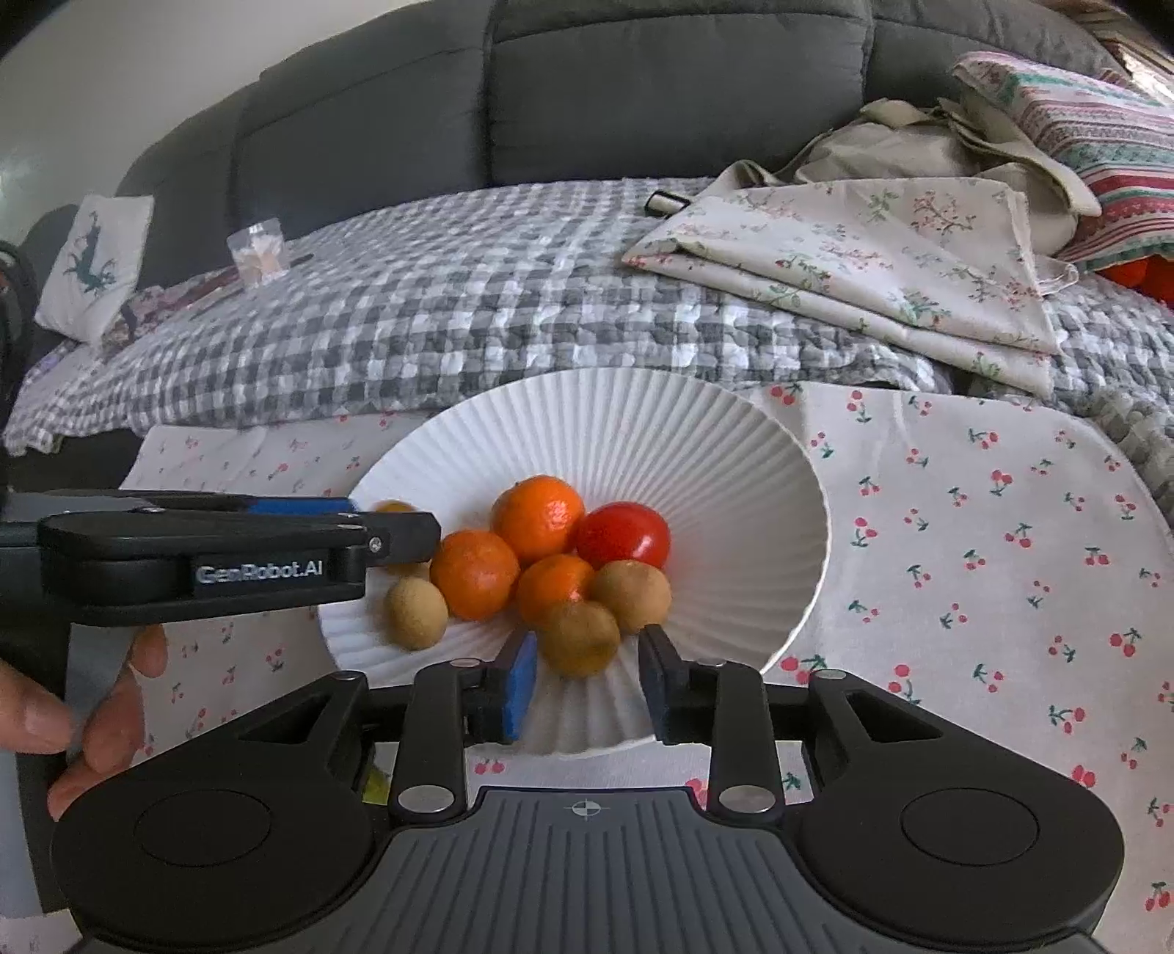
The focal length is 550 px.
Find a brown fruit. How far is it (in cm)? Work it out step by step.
Pixel: (580, 634)
Endpoints: (551, 666), (607, 610)
Span in pixels = sqrt((607 - 551)^2 + (666 - 610)^2) = 79 px
True span ≈ 2.7 cm
Depth = focal length * true span / span in pixels = 550 * 2.7 / 79 = 18.8 cm
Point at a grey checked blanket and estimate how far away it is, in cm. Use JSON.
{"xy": [417, 306], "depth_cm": 37.4}
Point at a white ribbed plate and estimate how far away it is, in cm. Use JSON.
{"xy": [679, 445], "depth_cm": 26.4}
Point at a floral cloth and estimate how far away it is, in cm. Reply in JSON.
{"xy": [1000, 581], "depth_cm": 19.1}
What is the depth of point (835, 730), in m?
0.069
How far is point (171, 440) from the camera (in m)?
0.418
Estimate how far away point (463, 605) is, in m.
0.204
